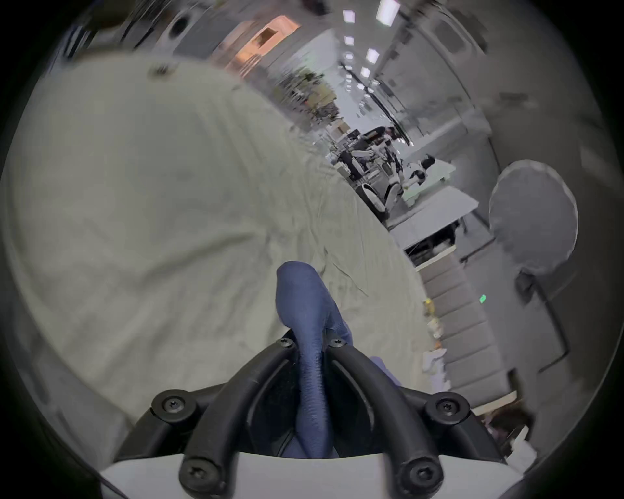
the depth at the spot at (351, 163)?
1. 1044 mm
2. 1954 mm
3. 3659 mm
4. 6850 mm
3. 3659 mm
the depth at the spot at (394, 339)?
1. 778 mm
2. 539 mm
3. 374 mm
2. 539 mm
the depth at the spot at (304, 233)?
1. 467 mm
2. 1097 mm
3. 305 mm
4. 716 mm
1. 467 mm
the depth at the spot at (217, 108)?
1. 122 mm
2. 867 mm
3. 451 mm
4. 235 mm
3. 451 mm
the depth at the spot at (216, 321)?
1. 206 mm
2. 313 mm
1. 206 mm
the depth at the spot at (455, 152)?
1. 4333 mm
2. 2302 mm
1. 4333 mm
